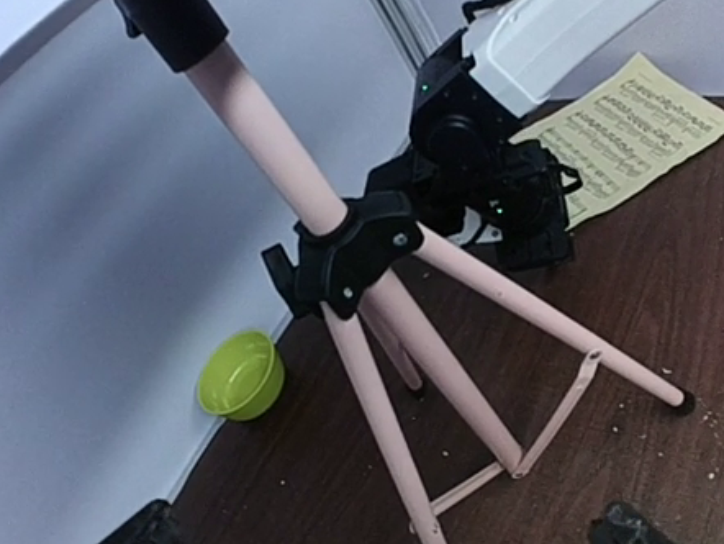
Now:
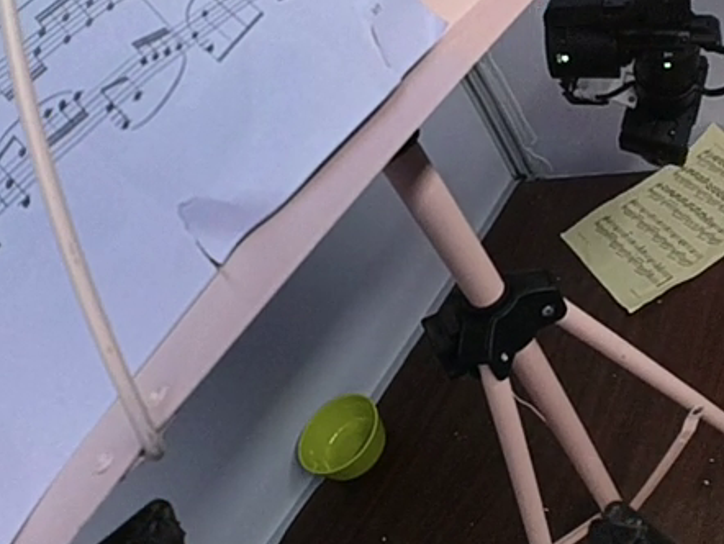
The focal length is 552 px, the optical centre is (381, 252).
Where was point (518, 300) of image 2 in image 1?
[361, 227]
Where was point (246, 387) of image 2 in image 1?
[140, 325]
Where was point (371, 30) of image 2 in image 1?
out of view
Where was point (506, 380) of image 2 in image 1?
[354, 319]
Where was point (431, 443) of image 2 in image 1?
[331, 380]
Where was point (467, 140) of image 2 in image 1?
[379, 65]
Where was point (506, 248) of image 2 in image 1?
hidden
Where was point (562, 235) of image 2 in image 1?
hidden
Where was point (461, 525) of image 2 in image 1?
[358, 468]
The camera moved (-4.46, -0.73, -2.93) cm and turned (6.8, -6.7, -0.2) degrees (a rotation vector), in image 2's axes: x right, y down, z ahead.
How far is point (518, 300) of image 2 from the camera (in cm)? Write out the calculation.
In image 1: (361, 227)
Lens distortion: small
Corrected for the turn = (361, 227) rotated by (-6.8, 6.7, 0.2) degrees = (426, 293)
Disparity in x = 426 - 518 = -92 px
Pixels from centre = 426 - 381 = 45 px
Depth = (focal length × move right - pixels from centre × move ahead) / disparity = (552 × (-4.46) - 45 × (-2.93)) / (-92) = (-2461.92 - (-131.85)) / (-92) = -2330.07 / (-92) = 25.3 cm
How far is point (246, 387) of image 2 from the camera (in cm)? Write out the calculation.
In image 1: (140, 325)
Lens distortion: too large to triangulate
Depth ≈ 62.1 cm
